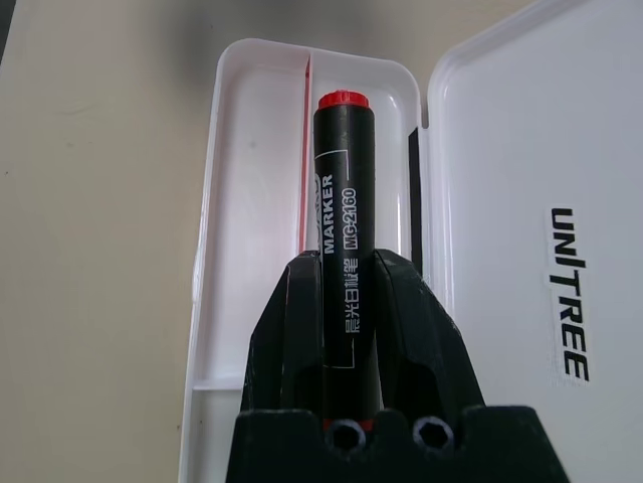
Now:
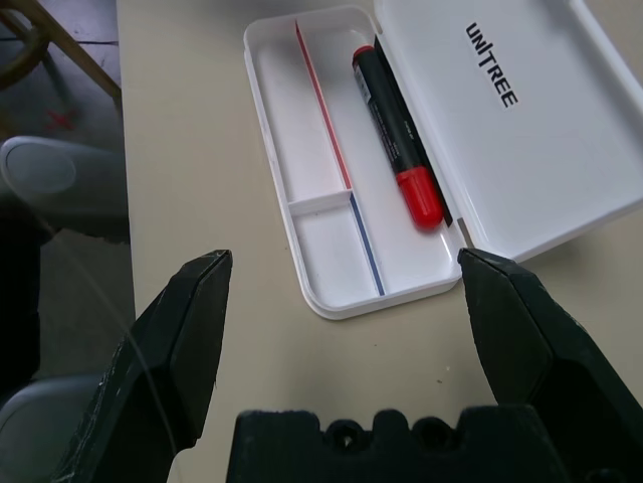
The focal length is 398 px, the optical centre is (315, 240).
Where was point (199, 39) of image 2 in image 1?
[155, 29]
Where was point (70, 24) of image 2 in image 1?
out of view
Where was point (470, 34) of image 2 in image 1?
[556, 222]
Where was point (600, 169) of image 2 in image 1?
out of view
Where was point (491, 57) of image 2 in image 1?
[575, 283]
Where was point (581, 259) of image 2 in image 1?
out of view
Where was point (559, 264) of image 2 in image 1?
out of view
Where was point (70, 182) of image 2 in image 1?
out of view
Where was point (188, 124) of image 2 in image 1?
[90, 173]
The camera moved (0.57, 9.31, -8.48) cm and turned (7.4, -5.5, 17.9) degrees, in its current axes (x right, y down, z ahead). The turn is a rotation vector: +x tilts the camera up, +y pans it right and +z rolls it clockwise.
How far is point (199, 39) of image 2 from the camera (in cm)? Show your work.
Match in image 1: (155, 29)
Lens distortion: small
Without the rotation = (155, 29) rotated by (-7.4, 5.5, -17.9) degrees = (160, 144)
Parallax in y = 144 − 39 = 105 px
Pixels from centre = 144 − 240 = -96 px
Depth = (focal length × move down − pixels from centre × move ahead) ÷ parallax = (398 × 9.31 − (-96) × (-8.48)) ÷ 105 = (3705.38 − 814.08) ÷ 105 = 2891.3 ÷ 105 = 27.5 cm
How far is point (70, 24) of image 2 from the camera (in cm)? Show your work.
Match in image 1: out of view, so can't triangulate
Estimated depth ≈ 126.7 cm
